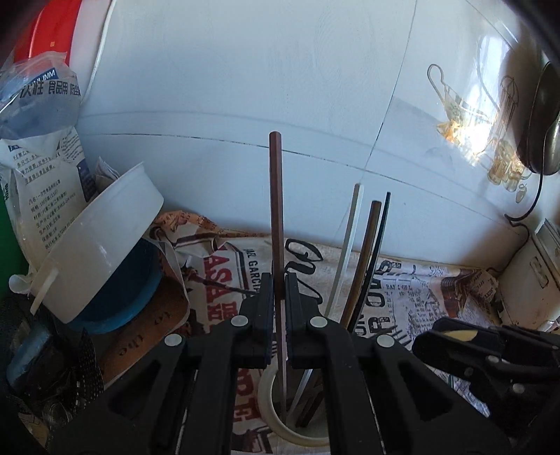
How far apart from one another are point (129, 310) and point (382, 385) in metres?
0.219

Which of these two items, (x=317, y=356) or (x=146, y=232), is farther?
(x=146, y=232)

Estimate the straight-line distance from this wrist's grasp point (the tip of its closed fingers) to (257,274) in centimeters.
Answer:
17.6

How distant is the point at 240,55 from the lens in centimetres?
15.8

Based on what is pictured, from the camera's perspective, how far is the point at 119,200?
0.123 m

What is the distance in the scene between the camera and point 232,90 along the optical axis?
0.597 feet

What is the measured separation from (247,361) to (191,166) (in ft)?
0.754

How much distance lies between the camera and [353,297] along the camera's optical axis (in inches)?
5.54

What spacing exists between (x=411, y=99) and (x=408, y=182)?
0.108m

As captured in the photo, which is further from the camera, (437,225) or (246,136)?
(437,225)

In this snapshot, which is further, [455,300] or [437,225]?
[455,300]

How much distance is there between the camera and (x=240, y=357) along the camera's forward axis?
0.066m

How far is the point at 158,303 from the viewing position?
0.678 ft

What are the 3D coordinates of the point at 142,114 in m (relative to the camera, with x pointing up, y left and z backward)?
(0.131, 0.163, -0.190)

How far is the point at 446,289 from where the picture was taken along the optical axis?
34.4 cm

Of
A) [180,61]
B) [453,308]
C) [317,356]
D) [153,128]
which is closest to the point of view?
[317,356]

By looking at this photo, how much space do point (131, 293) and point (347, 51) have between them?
32.8 cm

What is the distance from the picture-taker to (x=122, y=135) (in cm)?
20.4

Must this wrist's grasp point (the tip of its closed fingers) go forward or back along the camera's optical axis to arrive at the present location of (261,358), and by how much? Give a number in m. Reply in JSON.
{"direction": "back", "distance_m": 0.064}

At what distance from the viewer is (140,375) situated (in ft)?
0.149

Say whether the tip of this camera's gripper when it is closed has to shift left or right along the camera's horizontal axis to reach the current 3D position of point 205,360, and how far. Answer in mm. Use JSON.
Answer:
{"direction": "left", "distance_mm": 24}

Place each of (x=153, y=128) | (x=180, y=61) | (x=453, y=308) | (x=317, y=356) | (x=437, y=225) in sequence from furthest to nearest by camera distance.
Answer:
(x=453, y=308) → (x=437, y=225) → (x=153, y=128) → (x=180, y=61) → (x=317, y=356)

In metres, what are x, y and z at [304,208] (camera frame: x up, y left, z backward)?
(0.022, -0.030, -0.271)

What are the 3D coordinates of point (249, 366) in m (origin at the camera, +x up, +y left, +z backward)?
(-0.052, 0.012, -0.066)

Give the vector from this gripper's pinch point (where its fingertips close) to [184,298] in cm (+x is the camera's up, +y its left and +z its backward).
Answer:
(-4.4, 10.3, -7.5)

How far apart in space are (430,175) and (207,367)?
30.4cm

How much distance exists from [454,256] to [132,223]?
0.503 metres
